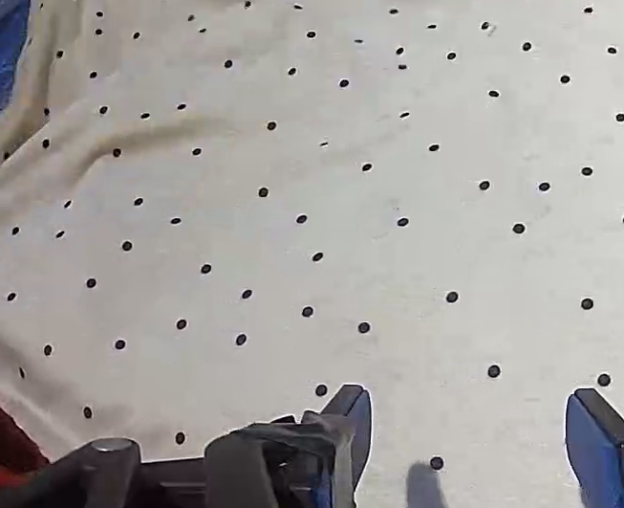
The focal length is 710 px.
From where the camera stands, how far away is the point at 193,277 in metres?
0.284

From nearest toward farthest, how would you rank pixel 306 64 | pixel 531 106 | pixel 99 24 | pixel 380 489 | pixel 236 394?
pixel 380 489 → pixel 236 394 → pixel 531 106 → pixel 306 64 → pixel 99 24

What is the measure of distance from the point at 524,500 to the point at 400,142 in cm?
15.7

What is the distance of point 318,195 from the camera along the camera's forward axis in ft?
0.956

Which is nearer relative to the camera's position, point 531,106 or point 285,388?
point 285,388

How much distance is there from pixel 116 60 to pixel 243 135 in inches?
4.80

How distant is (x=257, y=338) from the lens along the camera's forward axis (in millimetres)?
258

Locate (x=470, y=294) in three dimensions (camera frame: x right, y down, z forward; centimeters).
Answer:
(5.4, 1.4, 24.0)

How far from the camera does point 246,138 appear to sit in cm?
32.5

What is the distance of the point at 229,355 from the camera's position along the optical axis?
256mm

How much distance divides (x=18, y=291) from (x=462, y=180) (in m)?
0.198

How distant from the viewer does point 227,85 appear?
1.157 ft

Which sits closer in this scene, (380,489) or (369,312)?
(380,489)

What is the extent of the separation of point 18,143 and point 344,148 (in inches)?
8.18

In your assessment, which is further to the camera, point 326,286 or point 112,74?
point 112,74

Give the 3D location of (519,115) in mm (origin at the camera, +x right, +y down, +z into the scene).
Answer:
(85, -58, 283)

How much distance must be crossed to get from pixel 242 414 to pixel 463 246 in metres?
0.098

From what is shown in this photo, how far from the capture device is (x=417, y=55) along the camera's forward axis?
12.86 inches

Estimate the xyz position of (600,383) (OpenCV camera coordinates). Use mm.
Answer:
(87, 41, 204)

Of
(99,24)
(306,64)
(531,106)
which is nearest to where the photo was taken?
(531,106)

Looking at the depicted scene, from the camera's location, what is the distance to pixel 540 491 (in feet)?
0.632

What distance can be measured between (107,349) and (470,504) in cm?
15.0

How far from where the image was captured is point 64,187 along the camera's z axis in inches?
13.42
